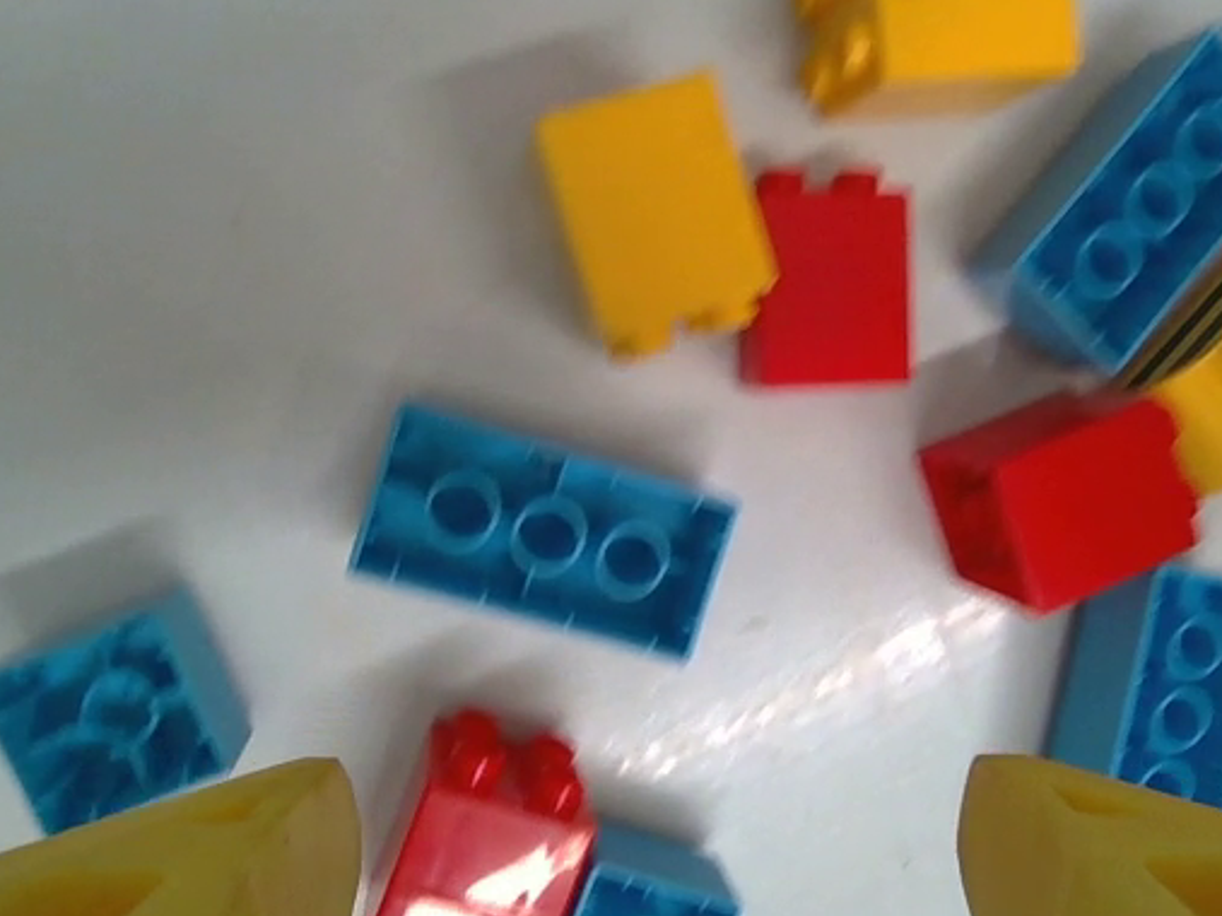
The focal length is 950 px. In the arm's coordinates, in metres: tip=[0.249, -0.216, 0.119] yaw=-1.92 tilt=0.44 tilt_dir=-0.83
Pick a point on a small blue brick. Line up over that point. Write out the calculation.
Small blue brick: at (500, 517)
Spot straight below the gripper: (564, 625)
Offset right in the image ≈ -0.010 m
Offset up in the image ≈ 0.019 m
Image right, in the arm's axes = (cos(yaw), sin(yaw)) = (cos(-1.92), sin(-1.92)) = (-0.342, -0.940)
Image up, in the arm's axes = (-sin(yaw), cos(yaw)) = (0.940, -0.342)
Move = offset right * image right + offset up * image up = -0.010 * (-0.342, -0.940) + 0.019 * (0.940, -0.342) = (0.021, 0.003) m
Goal = tip + move = (0.249, -0.216) + (0.021, 0.003) = (0.270, -0.213) m
Length of the move = sqrt(0.021^2 + 0.003^2) = 0.021 m
Lined up to begin with (within 0.02 m)? 0.021 >= 0.02, so no
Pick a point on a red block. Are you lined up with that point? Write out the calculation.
Red block: at (1061, 497)
Spot straight below the gripper: (564, 625)
Offset right in the image ≈ 0.094 m
Offset up in the image ≈ 0.020 m
Image right, in the arm's axes = (cos(yaw), sin(yaw)) = (cos(-1.92), sin(-1.92)) = (-0.342, -0.940)
Image up, in the arm's axes = (-sin(yaw), cos(yaw)) = (0.940, -0.342)
Move = offset right * image right + offset up * image up = 0.094 * (-0.342, -0.940) + 0.020 * (0.940, -0.342) = (-0.013, -0.095) m
Goal = tip + move = (0.249, -0.216) + (-0.013, -0.095) = (0.236, -0.311) m
Length of the move = sqrt((-0.013)^2 + (-0.095)^2) = 0.096 m
Lined up (within 0.02 m)? 0.096 >= 0.02, so no
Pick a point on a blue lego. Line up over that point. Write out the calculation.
Blue lego: at (124, 709)
Spot straight below the gripper: (564, 625)
Offset right in the image ≈ -0.077 m
Offset up in the image ≈ -0.012 m
Image right, in the arm's axes = (cos(yaw), sin(yaw)) = (cos(-1.92), sin(-1.92)) = (-0.342, -0.940)
Image up, in the arm's axes = (-sin(yaw), cos(yaw)) = (0.940, -0.342)
Move = offset right * image right + offset up * image up = -0.077 * (-0.342, -0.940) + (-0.012) * (0.940, -0.342) = (0.015, 0.076) m
Goal = tip + move = (0.249, -0.216) + (0.015, 0.076) = (0.264, -0.140) m
Length of the move = sqrt(0.015^2 + 0.076^2) = 0.077 m
Lined up to begin with (within 0.02 m)? 0.077 >= 0.02, so no
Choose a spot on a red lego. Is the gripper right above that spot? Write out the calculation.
Red lego: at (488, 871)
Spot straight below the gripper: (564, 625)
Offset right in the image ≈ -0.015 m
Offset up in the image ≈ -0.041 m
Image right, in the arm's axes = (cos(yaw), sin(yaw)) = (cos(-1.92), sin(-1.92)) = (-0.342, -0.940)
Image up, in the arm's axes = (-sin(yaw), cos(yaw)) = (0.940, -0.342)
Move = offset right * image right + offset up * image up = -0.015 * (-0.342, -0.940) + (-0.041) * (0.940, -0.342) = (-0.033, 0.028) m
Goal = tip + move = (0.249, -0.216) + (-0.033, 0.028) = (0.216, -0.188) m
Length of the move = sqrt((-0.033)^2 + 0.028^2) = 0.043 m
Lined up (within 0.02 m)? 0.043 >= 0.02, so no
